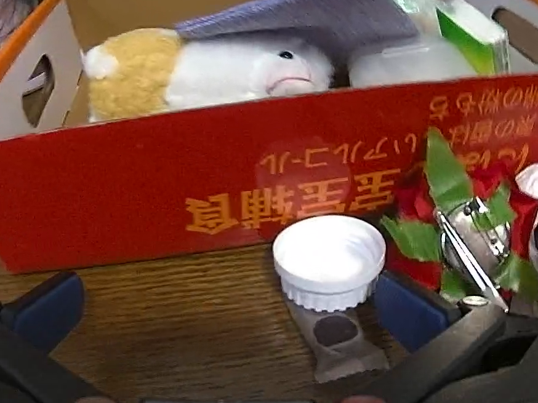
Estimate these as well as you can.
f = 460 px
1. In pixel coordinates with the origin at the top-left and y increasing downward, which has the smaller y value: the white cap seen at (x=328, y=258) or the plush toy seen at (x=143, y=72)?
The plush toy
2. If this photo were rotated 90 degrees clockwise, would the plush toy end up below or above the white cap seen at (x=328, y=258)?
Above
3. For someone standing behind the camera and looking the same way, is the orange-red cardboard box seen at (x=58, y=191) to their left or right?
Left
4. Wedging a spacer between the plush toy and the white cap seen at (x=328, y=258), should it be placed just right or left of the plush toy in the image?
Right
